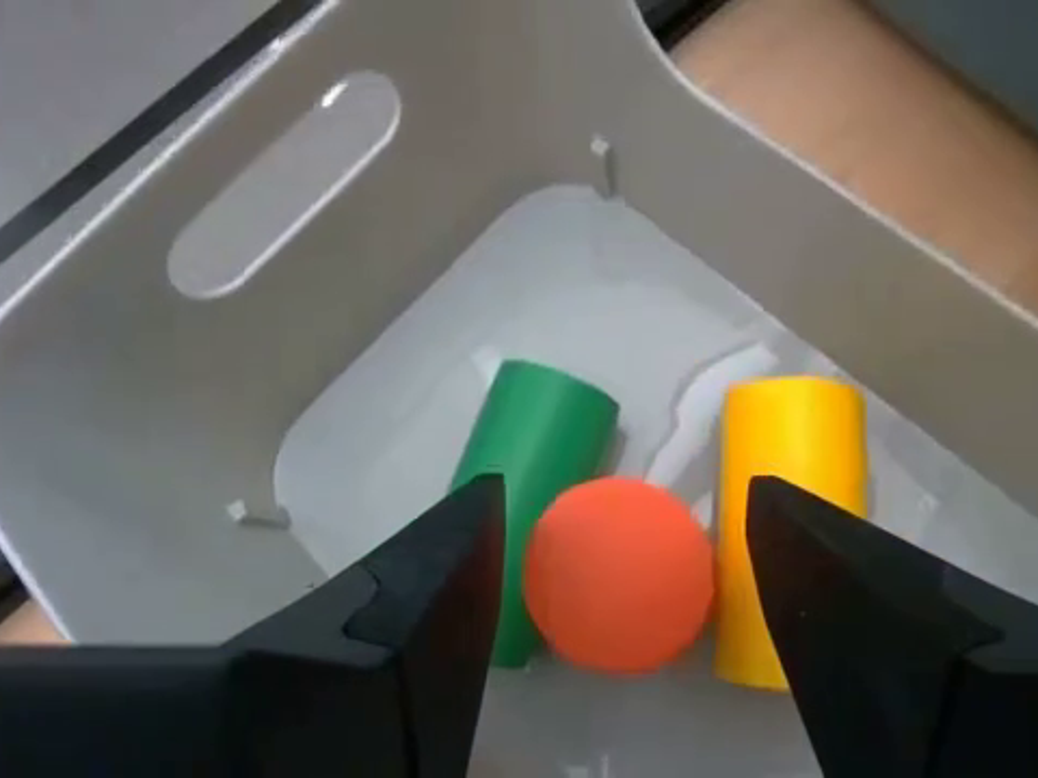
In standard image pixel coordinates, would the check x(the yellow cylinder @ [796, 435]) < x(the orange round block @ [619, 571]) pass? No
Where would you grab the yellow cylinder @ [796, 435], its left or right side, to pull it in toward the middle of the image? Left
With image rows numbered from the top starting at zero, is the row number of the yellow cylinder @ [796, 435] larger than that of the orange round block @ [619, 571]? No
